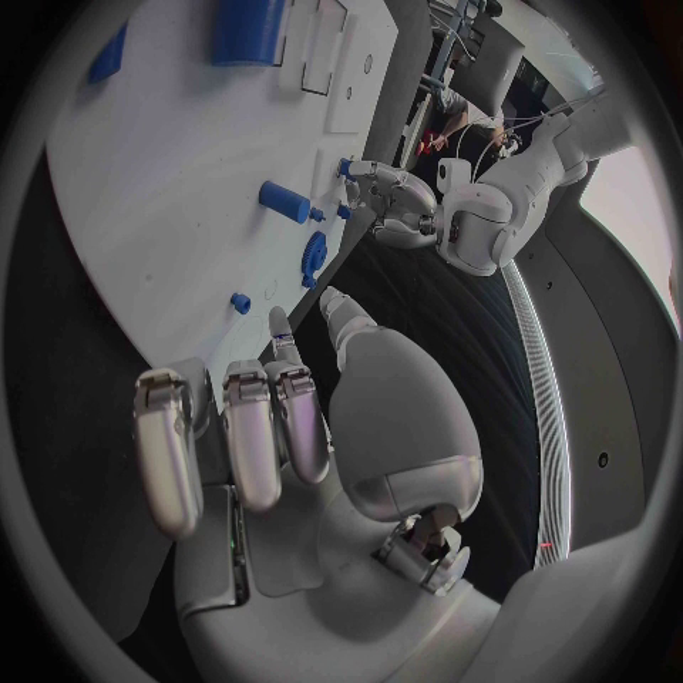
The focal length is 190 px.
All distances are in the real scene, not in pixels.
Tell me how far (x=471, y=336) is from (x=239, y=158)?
4.438ft

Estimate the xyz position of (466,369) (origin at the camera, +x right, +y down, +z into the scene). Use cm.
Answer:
(71.2, 11.9, 90.8)

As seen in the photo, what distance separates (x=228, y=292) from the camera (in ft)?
0.458

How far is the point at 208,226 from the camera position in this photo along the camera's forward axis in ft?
0.307

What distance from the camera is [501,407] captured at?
0.847 m

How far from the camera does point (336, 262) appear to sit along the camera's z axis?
50.3cm

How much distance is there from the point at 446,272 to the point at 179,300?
1.667 metres

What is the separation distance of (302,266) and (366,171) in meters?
0.146

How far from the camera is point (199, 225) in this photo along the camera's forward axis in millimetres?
87

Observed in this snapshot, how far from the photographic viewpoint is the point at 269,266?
0.188m

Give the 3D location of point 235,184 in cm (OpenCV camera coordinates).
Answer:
(-6.4, -8.1, 9.7)

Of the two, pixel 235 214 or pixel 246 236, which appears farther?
pixel 246 236

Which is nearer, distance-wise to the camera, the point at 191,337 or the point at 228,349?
the point at 191,337

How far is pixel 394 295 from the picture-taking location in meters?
1.007

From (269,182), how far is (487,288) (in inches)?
85.37

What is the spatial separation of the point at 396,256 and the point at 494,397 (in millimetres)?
951

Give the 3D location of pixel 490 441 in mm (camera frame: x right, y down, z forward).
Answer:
(773, 401, 729)

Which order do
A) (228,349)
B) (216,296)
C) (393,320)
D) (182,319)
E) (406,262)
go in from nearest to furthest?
(182,319), (216,296), (228,349), (393,320), (406,262)

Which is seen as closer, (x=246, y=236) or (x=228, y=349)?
(x=246, y=236)

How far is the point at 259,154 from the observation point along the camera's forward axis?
0.102 meters

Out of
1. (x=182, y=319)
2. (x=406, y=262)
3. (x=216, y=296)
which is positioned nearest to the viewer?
(x=182, y=319)

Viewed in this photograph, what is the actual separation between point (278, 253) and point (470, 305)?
152.3 cm

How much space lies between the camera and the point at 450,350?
93.5 centimetres
